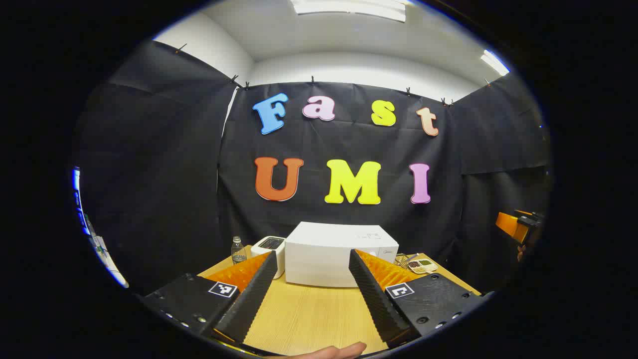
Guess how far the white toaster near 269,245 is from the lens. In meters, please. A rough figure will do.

About 0.58 m

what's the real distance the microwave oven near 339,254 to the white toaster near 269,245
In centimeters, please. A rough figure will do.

About 29 cm

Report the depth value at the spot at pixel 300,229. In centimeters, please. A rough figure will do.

About 64 cm

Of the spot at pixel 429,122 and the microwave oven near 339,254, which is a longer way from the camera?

The spot at pixel 429,122

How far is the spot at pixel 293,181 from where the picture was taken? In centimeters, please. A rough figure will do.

About 92 cm

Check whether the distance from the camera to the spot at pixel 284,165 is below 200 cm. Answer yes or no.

Yes

